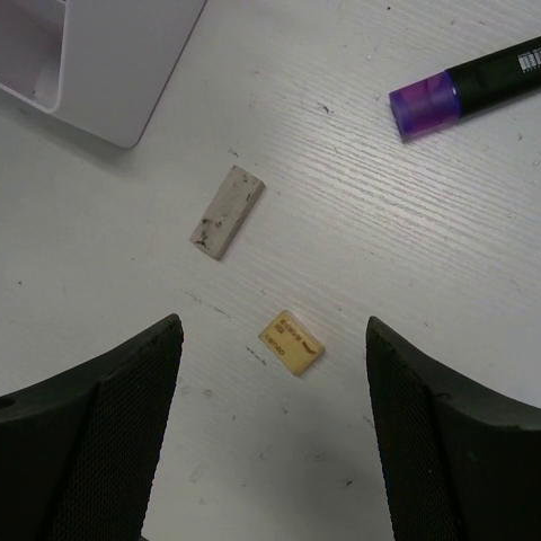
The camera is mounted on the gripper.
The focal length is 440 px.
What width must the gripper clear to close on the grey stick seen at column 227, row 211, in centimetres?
2.3 cm
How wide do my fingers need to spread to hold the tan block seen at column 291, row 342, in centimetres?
2.3 cm
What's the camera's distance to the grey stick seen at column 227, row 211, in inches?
10.4 in
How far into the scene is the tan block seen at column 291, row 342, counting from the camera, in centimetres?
25.3 cm
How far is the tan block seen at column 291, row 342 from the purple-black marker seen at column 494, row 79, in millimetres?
178 mm
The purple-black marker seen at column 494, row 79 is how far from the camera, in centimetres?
23.0 cm
